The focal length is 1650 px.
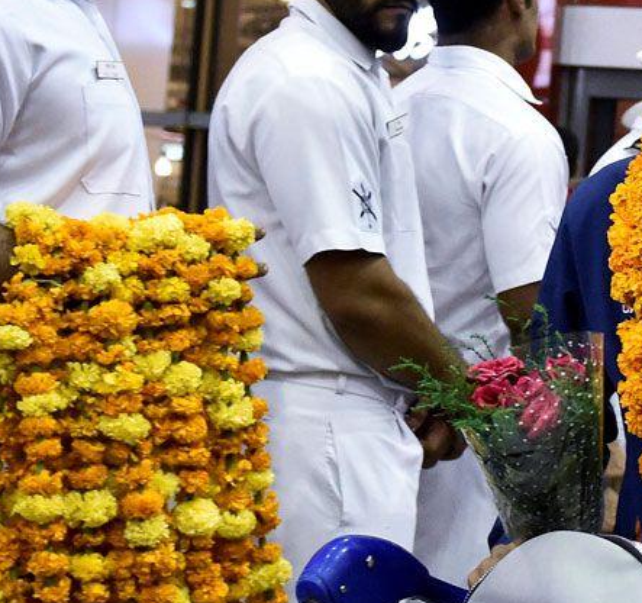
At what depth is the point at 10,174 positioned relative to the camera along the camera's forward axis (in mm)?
2416

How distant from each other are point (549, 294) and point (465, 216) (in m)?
1.27

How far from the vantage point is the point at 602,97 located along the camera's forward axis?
9.52m

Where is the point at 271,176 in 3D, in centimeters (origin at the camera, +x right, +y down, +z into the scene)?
(-9, -23, 303)

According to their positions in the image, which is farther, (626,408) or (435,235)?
(435,235)

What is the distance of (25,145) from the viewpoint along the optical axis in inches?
95.5

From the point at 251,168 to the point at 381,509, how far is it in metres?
0.68

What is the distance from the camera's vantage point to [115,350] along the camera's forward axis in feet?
7.37

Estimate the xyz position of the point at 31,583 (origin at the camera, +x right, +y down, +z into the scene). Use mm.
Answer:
(-390, 381, 2266)

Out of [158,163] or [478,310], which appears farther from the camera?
[158,163]

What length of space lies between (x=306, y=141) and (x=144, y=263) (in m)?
0.78

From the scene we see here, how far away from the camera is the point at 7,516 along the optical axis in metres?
2.28

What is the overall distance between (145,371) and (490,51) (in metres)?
1.89

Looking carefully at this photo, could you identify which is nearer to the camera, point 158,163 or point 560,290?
point 560,290

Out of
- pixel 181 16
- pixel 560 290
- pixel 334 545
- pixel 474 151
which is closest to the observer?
pixel 334 545

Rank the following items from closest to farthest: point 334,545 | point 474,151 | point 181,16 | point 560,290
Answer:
point 334,545, point 560,290, point 474,151, point 181,16

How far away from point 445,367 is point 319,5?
79 cm

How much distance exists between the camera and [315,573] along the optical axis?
74.3 inches

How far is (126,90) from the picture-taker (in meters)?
2.58

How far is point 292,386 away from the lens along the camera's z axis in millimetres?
3071

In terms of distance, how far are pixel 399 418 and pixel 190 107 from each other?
24.4 feet

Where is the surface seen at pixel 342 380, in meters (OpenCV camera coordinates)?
(0.04, 0.15, 3.07)

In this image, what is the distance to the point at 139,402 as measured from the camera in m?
2.26
